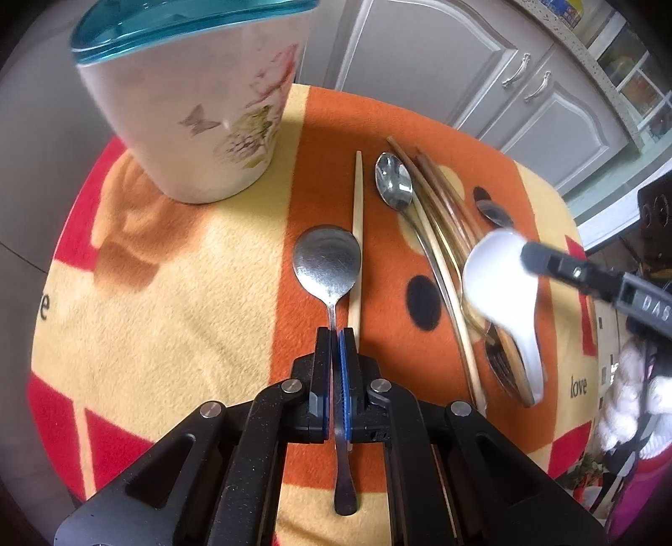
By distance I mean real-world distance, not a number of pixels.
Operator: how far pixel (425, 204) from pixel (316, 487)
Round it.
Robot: about 0.20 meters
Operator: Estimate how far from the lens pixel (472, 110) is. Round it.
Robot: about 0.43 meters
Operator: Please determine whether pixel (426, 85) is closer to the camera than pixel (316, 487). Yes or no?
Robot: no
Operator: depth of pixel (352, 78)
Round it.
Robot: about 0.41 meters
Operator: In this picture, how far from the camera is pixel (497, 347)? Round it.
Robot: about 0.15 meters
